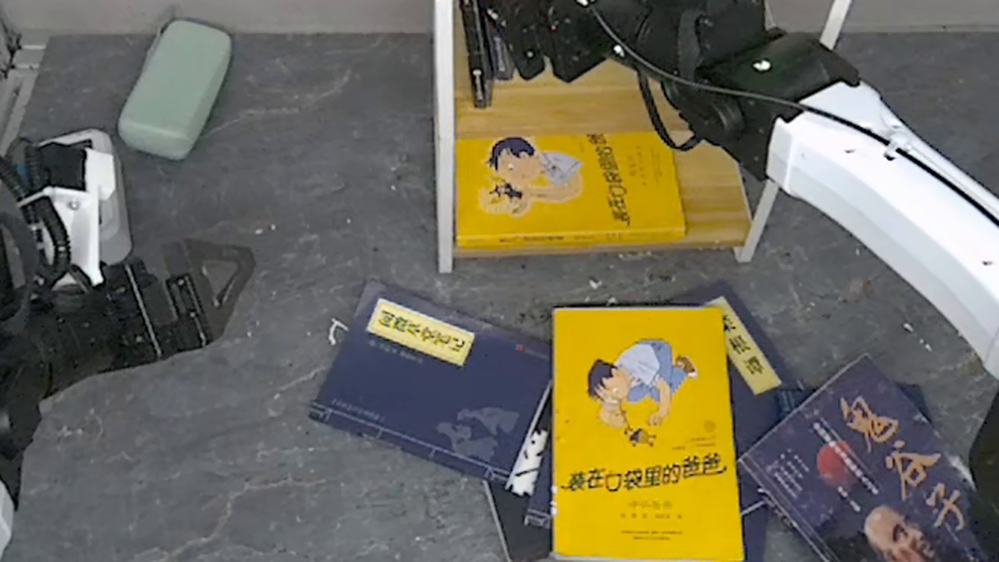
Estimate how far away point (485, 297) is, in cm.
102.2
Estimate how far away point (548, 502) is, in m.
0.866
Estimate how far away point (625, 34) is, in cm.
73.8
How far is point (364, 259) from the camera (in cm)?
105.2
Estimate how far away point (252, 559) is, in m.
0.872
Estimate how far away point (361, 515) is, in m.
0.892
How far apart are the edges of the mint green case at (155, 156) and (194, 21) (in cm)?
17.8
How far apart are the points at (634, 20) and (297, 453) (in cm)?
46.7
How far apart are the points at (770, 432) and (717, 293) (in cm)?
15.1
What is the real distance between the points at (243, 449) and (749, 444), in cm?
41.6
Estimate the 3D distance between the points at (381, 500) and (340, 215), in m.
0.290
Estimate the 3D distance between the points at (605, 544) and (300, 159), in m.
0.489
